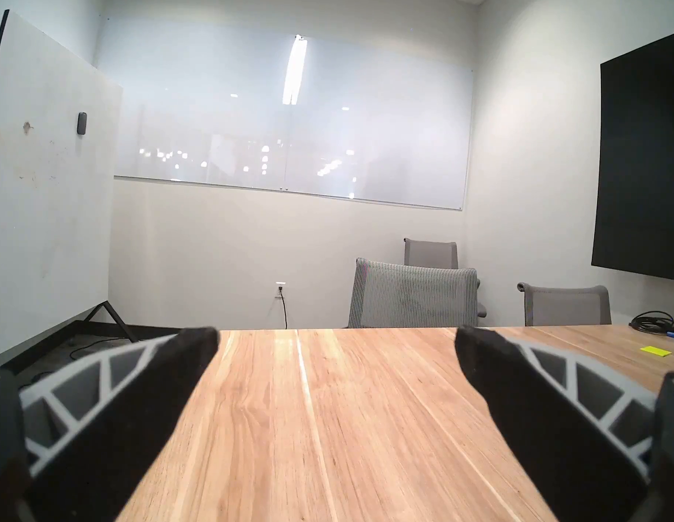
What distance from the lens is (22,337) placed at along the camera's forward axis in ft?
4.94

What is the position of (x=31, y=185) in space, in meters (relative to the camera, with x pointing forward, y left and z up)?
(1.469, 1.433, 0.340)

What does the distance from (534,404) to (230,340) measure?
0.84m

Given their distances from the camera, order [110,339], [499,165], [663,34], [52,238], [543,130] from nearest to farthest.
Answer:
[663,34]
[52,238]
[543,130]
[499,165]
[110,339]

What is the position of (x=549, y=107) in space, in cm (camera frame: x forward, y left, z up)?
(194.0, -126.3, 89.8)

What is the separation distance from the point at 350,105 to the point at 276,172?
0.78m

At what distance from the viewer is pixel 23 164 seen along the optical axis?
1391mm

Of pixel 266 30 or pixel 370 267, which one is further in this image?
pixel 266 30

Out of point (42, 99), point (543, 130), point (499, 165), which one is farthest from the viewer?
point (499, 165)

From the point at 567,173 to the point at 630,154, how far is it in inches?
20.71

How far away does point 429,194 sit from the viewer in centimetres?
285.4

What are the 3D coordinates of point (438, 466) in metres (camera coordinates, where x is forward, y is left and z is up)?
(0.455, -0.133, -0.271)

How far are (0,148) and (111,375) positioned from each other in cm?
182.1

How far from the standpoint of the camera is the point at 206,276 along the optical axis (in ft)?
8.75

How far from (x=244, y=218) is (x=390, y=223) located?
1134mm

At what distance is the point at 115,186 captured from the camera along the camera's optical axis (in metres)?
2.48

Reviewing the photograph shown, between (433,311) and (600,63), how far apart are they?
1570 mm

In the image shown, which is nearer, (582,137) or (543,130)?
(582,137)

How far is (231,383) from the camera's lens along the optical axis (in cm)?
64.4

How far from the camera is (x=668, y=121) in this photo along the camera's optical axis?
43.68 inches

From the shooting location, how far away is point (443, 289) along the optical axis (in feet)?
4.19

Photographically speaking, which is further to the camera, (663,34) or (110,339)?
(110,339)

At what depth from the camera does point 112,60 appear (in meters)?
2.35
